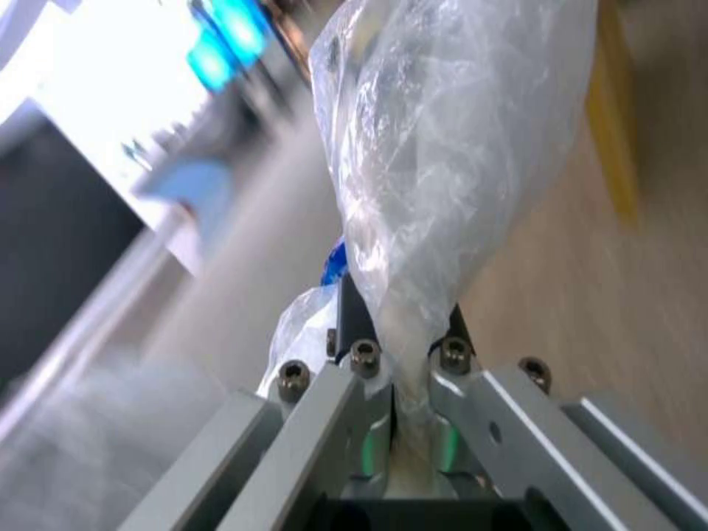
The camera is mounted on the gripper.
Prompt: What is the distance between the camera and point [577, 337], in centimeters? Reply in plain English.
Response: The range from the camera to point [577, 337] is 49.9 centimeters.

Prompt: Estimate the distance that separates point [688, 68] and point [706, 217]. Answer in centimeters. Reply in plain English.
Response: The straight-line distance between point [688, 68] and point [706, 217] is 29.5 centimeters.

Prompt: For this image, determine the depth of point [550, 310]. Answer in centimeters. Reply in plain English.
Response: From where the picture was taken, point [550, 310] is about 55.2 centimeters away.

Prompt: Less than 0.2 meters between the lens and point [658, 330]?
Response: No

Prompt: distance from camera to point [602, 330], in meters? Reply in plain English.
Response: Measured from the camera, point [602, 330] is 0.481 meters away.

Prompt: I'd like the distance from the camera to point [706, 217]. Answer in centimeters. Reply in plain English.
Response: In camera coordinates, point [706, 217] has a depth of 47.1 centimeters.

